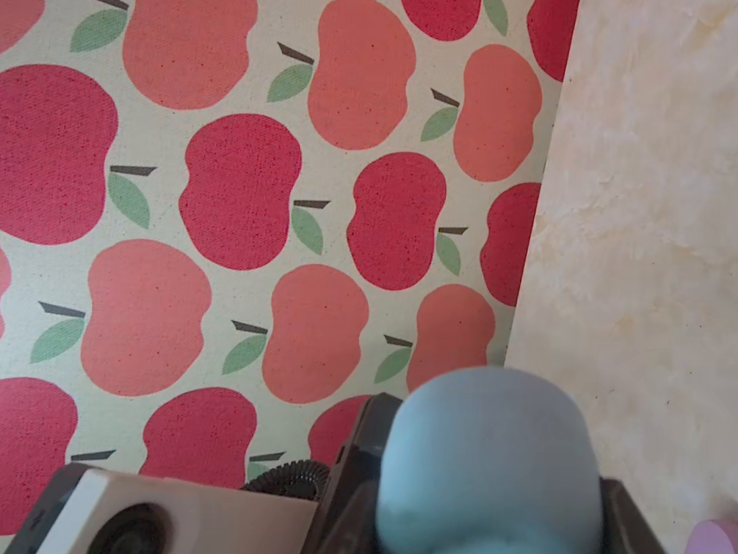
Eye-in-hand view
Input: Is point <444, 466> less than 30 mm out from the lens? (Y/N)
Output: N
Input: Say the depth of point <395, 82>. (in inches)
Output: 26.4 in
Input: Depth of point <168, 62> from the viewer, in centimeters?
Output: 63.2 cm
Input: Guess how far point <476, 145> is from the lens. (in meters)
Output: 0.704 m
